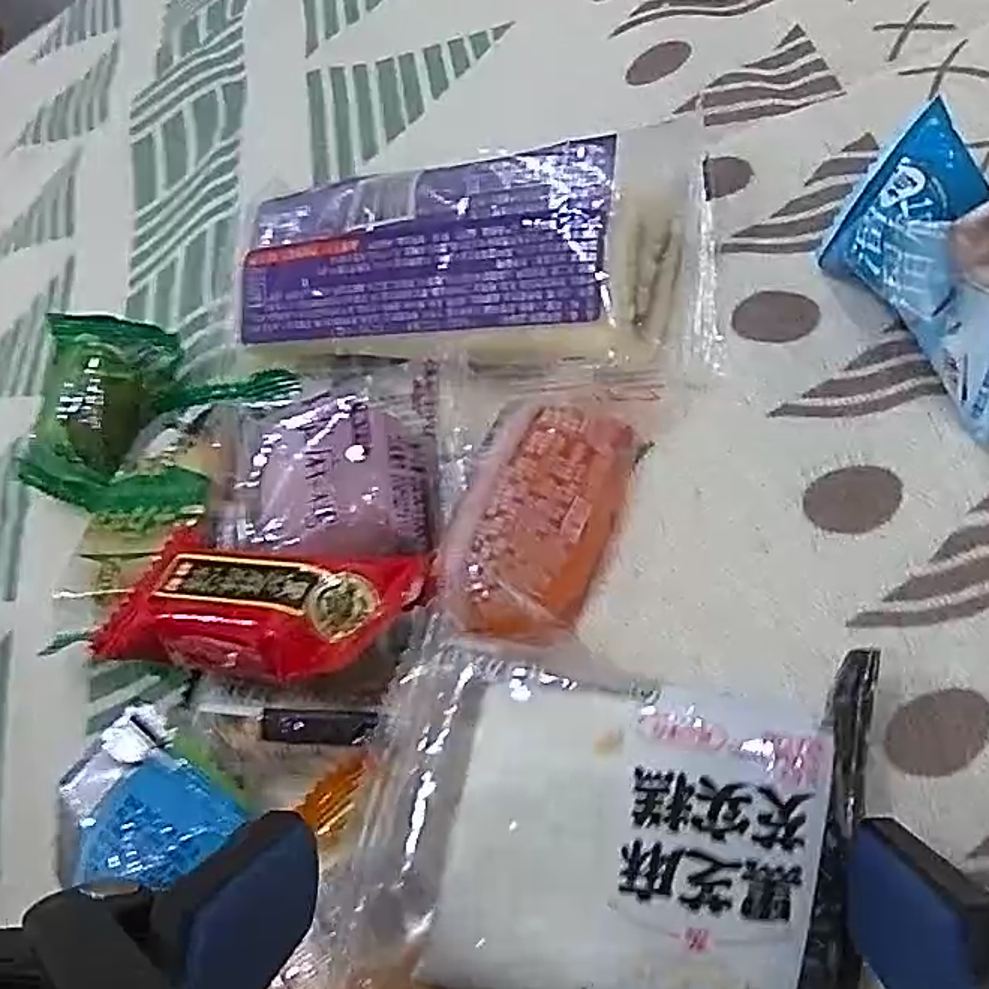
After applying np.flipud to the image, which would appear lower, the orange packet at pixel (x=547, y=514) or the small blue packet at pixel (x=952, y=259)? the small blue packet
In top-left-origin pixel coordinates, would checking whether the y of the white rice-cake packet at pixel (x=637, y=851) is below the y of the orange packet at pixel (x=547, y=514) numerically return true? no
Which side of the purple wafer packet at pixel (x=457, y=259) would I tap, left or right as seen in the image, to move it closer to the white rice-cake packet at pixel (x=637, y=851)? left
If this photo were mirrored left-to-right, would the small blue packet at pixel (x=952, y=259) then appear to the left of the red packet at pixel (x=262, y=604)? yes
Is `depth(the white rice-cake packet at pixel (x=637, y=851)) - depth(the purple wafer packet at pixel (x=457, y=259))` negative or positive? negative
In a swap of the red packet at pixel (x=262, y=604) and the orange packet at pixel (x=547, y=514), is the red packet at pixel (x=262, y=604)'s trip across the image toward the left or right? right
